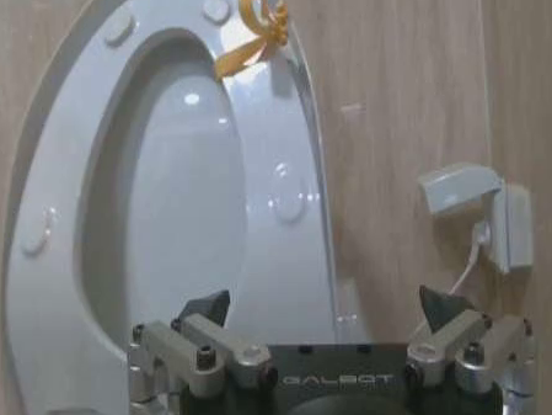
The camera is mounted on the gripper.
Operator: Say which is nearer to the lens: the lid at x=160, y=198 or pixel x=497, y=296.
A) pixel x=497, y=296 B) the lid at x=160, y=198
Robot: B) the lid at x=160, y=198
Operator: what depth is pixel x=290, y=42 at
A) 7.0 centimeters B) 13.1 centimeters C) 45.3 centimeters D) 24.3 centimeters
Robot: C) 45.3 centimeters
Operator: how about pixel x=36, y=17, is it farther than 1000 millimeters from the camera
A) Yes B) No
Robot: B) No
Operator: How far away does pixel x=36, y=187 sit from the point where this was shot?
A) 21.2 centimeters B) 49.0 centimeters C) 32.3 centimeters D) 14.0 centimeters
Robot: B) 49.0 centimeters
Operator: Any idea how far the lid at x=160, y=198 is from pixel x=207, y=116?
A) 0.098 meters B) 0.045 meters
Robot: A) 0.098 meters
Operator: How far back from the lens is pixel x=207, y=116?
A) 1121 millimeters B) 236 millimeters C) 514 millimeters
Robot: C) 514 millimeters
